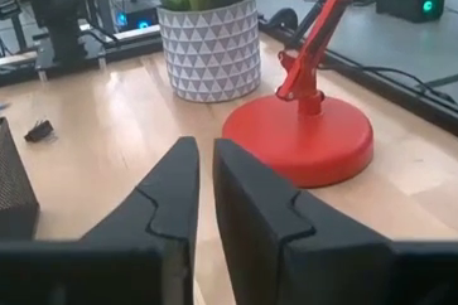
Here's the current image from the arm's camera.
0.1 m forward along the gripper axis — would that still leave it short of the red desk lamp at pixel x=304, y=131?
[1] No
[2] Yes
Answer: 2
Compute the lateral displacement of the red desk lamp at pixel x=304, y=131 from the center of the fingertips.
[1] 0.116 m right
[2] 0.116 m left
Answer: 1
